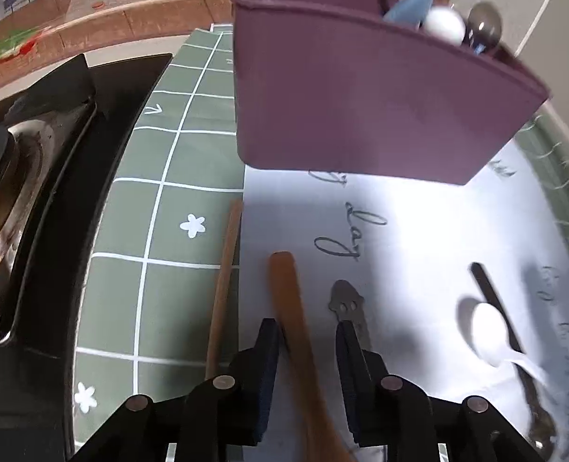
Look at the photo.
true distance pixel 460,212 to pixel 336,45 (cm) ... 15
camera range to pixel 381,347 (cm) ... 13
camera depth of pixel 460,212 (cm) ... 18
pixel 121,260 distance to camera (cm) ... 13
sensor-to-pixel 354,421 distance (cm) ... 6
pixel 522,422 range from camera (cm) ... 10
